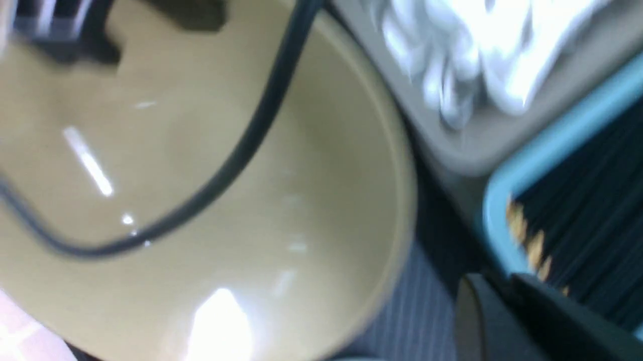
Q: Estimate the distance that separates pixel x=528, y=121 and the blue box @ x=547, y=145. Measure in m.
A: That's roughly 0.022 meters.
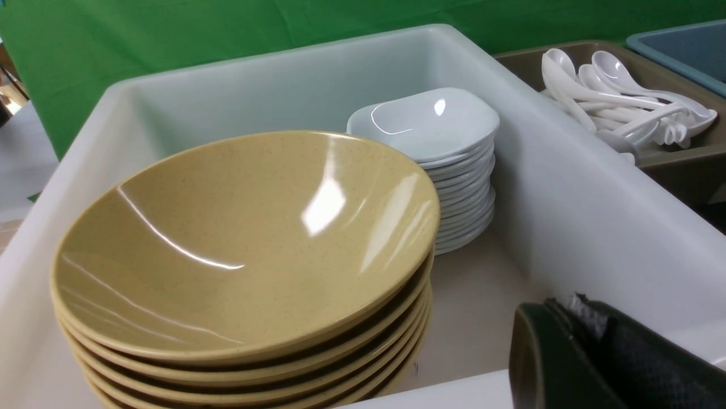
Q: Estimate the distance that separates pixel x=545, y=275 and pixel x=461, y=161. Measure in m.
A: That's roughly 0.119 meters.
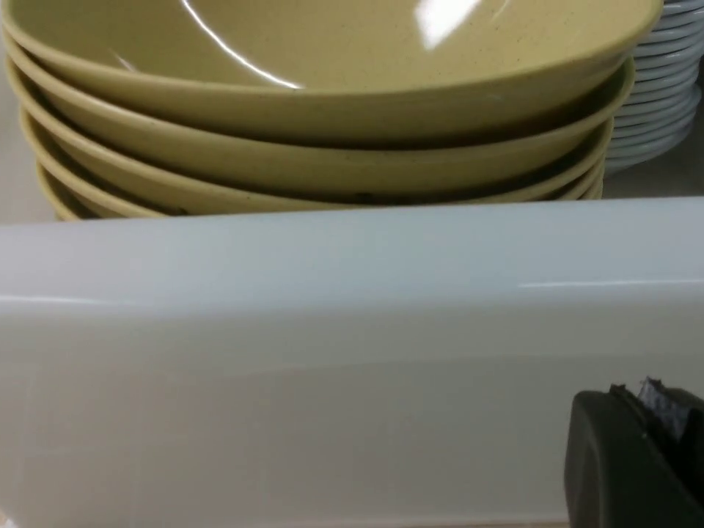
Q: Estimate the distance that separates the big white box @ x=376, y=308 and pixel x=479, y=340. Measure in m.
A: That's roughly 0.025 meters.
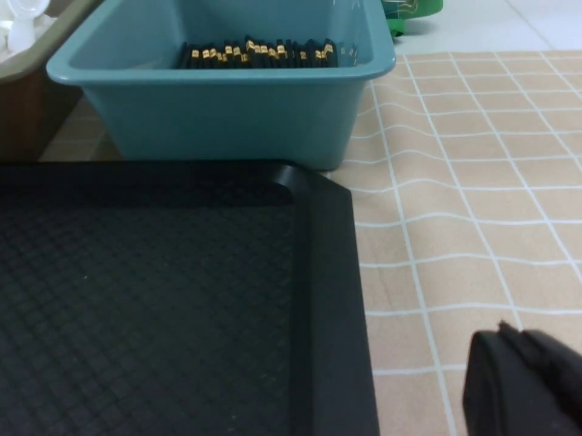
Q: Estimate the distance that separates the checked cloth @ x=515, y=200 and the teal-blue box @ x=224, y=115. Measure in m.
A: That's roughly 0.213 meters.
